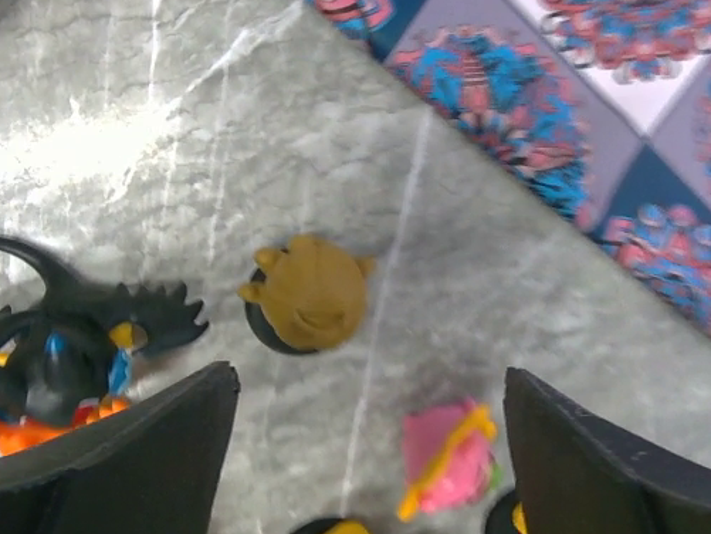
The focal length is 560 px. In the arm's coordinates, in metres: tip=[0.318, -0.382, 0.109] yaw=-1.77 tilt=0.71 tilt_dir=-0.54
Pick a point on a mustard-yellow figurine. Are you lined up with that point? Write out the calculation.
Mustard-yellow figurine: pixel (305, 293)
Where the gripper would land, going straight down: (341, 339)
Offset right in the picture ≈ -0.011 m
Offset up in the picture ≈ 0.016 m
Picture right, in the arm's axes = (cos(yaw), sin(yaw)) = (cos(-1.77), sin(-1.77)) = (-0.198, -0.980)
Picture up, in the arm's axes = (-sin(yaw), cos(yaw)) = (0.980, -0.198)
Move = offset right × picture right + offset up × picture up = -0.011 × (-0.198, -0.980) + 0.016 × (0.980, -0.198) = (0.018, 0.008) m
New position = tip + move = (0.318, -0.382) + (0.018, 0.008) = (0.336, -0.374) m
Distance to move = √(0.018² + 0.008²) = 0.01970 m
Lined up (within 0.02 m)? 0.01970 < 0.02, so yes
